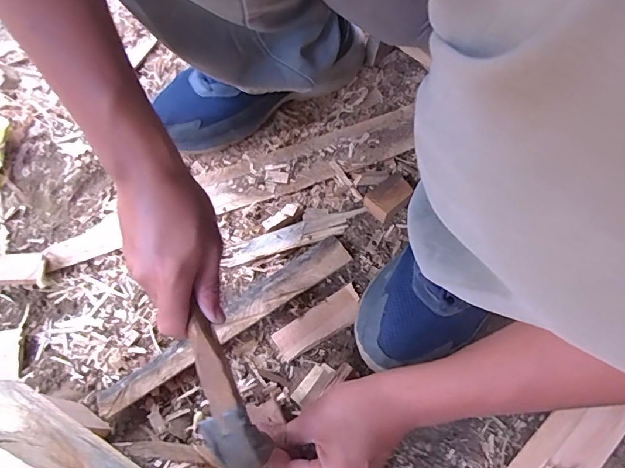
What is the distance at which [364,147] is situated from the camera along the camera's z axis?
0.524m

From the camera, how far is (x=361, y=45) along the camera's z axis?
55.1 cm

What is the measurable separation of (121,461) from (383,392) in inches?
7.79

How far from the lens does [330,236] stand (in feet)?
1.561

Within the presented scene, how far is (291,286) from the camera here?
442 millimetres

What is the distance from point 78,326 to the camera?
1.413 ft

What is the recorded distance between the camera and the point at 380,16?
0.355 metres

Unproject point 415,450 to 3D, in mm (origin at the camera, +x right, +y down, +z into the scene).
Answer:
(97, 205, 405)

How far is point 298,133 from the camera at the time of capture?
54.0 centimetres

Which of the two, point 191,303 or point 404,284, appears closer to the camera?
point 191,303

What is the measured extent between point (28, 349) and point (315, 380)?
0.965 ft

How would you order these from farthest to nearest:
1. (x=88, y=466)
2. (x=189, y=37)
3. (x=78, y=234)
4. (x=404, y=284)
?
(x=78, y=234) → (x=404, y=284) → (x=189, y=37) → (x=88, y=466)

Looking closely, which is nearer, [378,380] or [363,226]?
[378,380]

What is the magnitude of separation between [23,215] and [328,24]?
0.403 m

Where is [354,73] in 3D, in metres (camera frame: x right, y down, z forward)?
(0.056, -0.214, 0.566)

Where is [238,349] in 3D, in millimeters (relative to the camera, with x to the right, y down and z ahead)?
(-75, 118, 427)

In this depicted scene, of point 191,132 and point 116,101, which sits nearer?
point 116,101

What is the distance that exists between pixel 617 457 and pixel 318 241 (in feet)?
1.155

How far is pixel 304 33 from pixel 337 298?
10.88 inches

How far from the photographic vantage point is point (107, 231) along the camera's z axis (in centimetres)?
46.6

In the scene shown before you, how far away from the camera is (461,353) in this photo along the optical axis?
1.102ft

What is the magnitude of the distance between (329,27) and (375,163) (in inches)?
6.38

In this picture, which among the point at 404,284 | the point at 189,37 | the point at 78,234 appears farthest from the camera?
the point at 78,234
